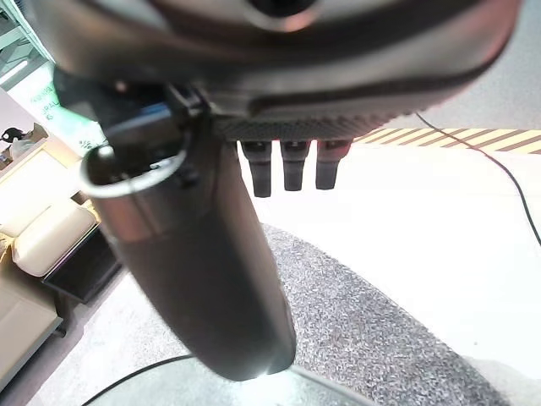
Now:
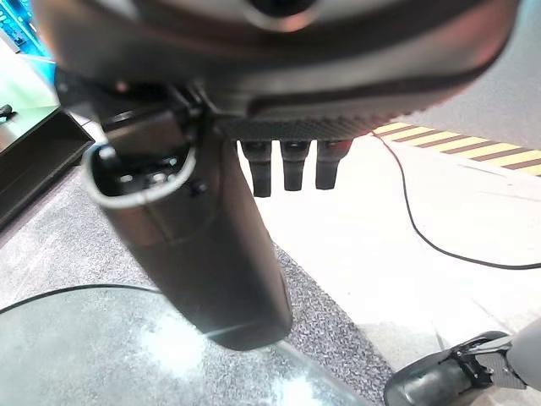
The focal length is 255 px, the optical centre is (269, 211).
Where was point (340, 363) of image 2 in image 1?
out of view
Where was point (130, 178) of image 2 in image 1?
moved
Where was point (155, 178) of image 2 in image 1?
moved
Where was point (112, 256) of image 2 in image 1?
hidden
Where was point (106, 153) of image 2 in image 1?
on the gripper
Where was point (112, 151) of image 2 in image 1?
on the gripper
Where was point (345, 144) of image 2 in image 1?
on the gripper
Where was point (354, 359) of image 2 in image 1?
out of view
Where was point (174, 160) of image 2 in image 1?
moved
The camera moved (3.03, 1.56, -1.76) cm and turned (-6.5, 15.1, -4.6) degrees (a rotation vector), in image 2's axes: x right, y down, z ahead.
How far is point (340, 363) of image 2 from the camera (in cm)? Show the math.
Match in image 1: out of view, so can't triangulate
Depth ≈ 44.5 cm
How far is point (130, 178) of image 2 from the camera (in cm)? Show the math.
Match in image 1: it moved, so can't triangulate
Depth ≈ 8.5 cm
